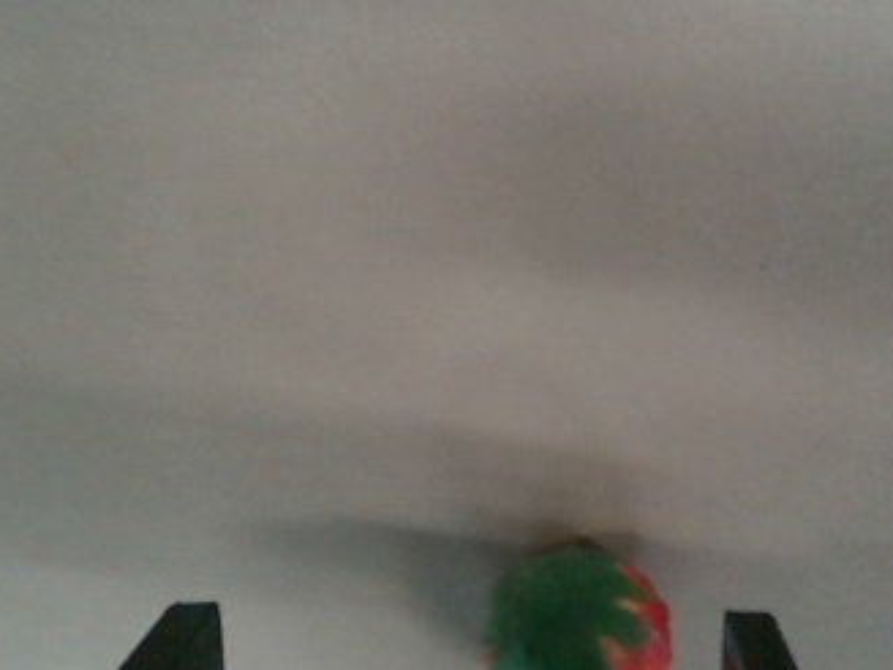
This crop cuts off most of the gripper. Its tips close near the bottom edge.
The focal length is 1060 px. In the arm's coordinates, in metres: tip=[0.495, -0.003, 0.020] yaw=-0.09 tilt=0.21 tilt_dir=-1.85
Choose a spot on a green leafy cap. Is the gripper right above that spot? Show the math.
Green leafy cap: at (578, 641)
Where the gripper would land: (487, 589)
Error right in the picture ~ 0.015 m
Error up in the picture ~ -0.002 m
Picture right, in the arm's axes = (cos(yaw), sin(yaw)) = (cos(-0.09), sin(-0.09)) = (0.996, -0.090)
Picture up, in the arm's axes = (-sin(yaw), cos(yaw)) = (0.090, 0.996)
Move = error right * picture right + error up * picture up = 0.015 * (0.996, -0.090) + (-0.002) * (0.090, 0.996) = (0.015, -0.003) m
Target = tip + move = (0.495, -0.003) + (0.015, -0.003) = (0.510, -0.006) m
Length of the move = sqrt(0.015**2 + (-0.003)**2) = 0.015 m
Lined up (within 0.02 m)? 0.015 < 0.02, so yes
